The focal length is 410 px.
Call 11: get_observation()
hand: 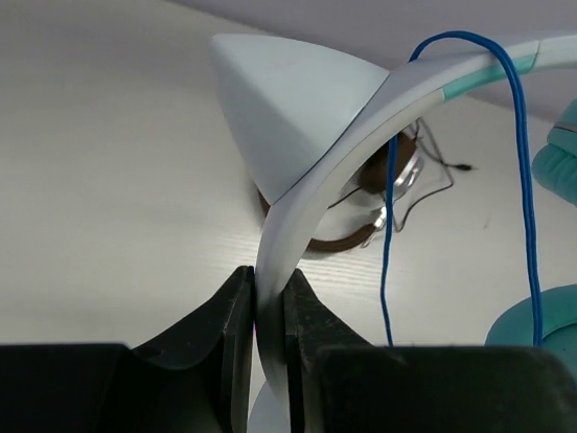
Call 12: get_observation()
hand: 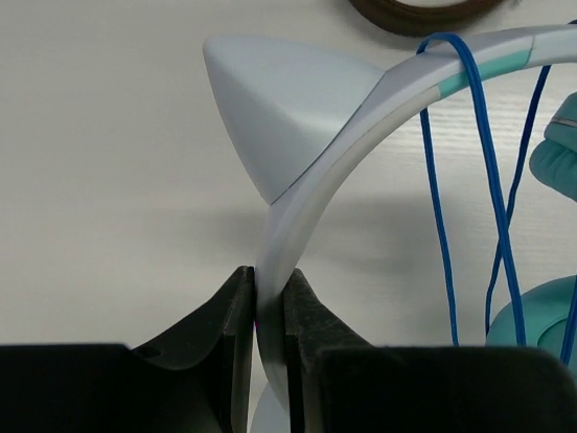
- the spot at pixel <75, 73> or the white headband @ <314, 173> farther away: spot at pixel <75, 73>
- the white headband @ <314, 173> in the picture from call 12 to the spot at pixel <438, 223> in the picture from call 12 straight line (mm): 220
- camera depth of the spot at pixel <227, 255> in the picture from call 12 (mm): 320
